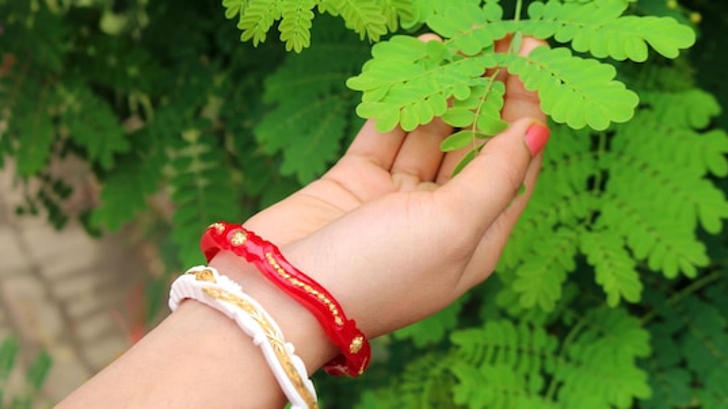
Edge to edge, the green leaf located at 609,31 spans 1.6 centimetres.
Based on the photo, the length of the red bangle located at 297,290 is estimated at 6.8 centimetres.
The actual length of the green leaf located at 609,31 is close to 5.8 centimetres.
